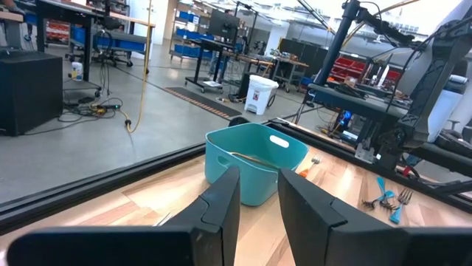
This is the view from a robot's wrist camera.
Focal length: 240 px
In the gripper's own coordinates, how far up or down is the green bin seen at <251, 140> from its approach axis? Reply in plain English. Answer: The up/down offset of the green bin seen at <251, 140> from the tool axis, in the tool frame, is 5.6 inches down.
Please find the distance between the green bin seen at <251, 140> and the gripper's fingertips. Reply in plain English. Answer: The separation between the fingertips and the green bin seen at <251, 140> measures 17.5 inches.
